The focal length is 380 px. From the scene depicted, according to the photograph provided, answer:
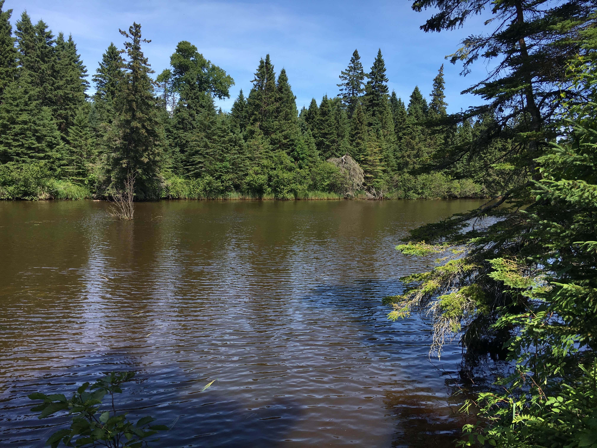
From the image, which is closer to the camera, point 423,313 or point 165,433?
point 165,433

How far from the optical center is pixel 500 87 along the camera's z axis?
6078mm

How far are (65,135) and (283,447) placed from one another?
51.4 m

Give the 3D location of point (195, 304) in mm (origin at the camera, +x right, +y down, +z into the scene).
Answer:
(-2764, 2166, 10219)

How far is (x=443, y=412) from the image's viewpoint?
555cm

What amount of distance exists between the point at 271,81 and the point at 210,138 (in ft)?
58.0

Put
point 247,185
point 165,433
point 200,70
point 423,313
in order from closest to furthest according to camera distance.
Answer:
point 165,433, point 423,313, point 247,185, point 200,70

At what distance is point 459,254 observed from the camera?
7.57 m

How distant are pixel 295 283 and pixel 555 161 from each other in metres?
9.39

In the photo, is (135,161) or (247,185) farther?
(247,185)

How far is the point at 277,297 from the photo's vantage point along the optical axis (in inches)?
436

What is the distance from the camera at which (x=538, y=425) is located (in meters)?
3.52

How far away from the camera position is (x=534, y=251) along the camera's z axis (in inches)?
213

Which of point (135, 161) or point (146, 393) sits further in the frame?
point (135, 161)

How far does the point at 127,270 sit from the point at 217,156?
36813 millimetres

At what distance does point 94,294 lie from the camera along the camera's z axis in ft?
35.2

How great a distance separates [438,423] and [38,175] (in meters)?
43.7

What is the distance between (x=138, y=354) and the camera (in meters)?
7.16

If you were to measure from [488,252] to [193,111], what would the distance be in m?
56.2

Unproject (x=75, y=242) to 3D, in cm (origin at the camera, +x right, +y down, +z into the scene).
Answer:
(-1061, 86, 1803)

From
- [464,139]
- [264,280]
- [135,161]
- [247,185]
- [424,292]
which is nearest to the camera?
[424,292]

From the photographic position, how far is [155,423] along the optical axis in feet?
16.9

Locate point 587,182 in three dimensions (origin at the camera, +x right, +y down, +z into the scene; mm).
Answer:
(2741, -390, 3594)
